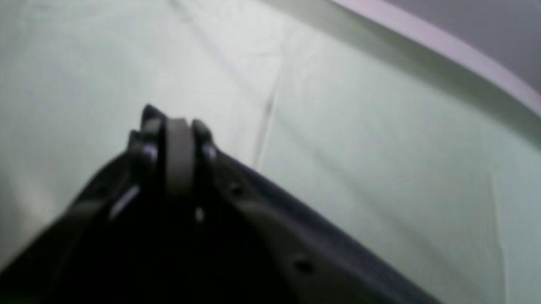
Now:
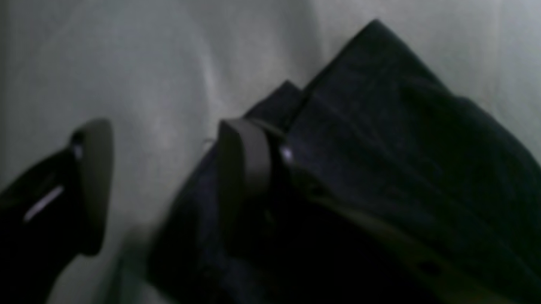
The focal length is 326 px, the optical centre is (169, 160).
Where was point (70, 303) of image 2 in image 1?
out of view
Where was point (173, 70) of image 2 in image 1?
out of view
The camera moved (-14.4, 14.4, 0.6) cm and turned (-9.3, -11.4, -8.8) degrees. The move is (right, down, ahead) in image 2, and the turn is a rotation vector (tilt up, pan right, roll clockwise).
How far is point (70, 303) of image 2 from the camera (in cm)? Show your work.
Same point in image 1: out of view, so can't triangulate
Depth ≈ 14.6 cm
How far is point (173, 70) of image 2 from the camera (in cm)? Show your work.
Same point in image 1: out of view, so can't triangulate
Depth ≈ 18.7 cm
